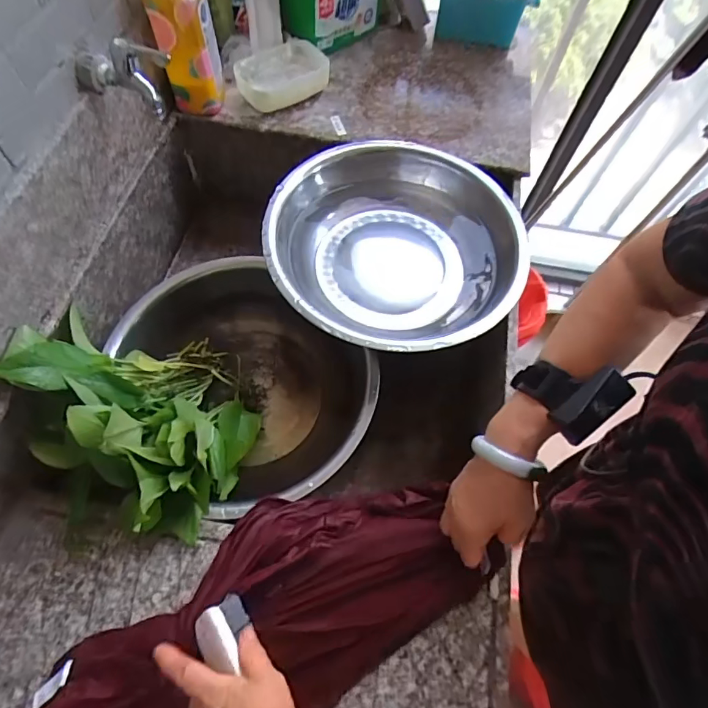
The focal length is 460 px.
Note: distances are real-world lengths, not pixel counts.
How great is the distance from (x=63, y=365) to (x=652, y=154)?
1504 mm

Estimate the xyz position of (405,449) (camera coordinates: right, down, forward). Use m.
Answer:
(0.077, 0.139, 0.698)

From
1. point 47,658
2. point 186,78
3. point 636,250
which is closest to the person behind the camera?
point 636,250

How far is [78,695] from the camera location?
0.47 m

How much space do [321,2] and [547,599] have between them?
97.9 cm

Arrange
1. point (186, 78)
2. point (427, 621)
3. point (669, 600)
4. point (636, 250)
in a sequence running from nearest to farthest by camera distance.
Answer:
point (669, 600) < point (636, 250) < point (427, 621) < point (186, 78)

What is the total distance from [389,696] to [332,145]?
0.69m

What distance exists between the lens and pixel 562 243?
1.48 meters

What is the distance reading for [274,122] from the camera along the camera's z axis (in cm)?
72.0

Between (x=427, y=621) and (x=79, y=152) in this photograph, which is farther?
(x=79, y=152)

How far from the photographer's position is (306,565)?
50.5 centimetres

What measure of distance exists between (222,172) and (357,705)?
78.1cm

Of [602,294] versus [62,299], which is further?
[62,299]

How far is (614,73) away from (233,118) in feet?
2.60

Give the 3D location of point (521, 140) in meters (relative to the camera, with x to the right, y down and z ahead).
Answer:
(0.274, -0.352, 0.735)

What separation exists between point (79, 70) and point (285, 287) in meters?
0.35

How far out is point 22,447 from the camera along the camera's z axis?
55.2 cm

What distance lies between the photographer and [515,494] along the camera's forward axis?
42.0cm

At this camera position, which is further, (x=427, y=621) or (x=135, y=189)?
(x=135, y=189)

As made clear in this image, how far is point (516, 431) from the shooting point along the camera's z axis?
0.43m

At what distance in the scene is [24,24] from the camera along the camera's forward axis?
0.46 meters

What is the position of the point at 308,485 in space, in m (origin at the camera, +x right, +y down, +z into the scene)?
(-0.056, 0.159, 0.582)

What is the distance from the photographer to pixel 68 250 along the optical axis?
577 millimetres
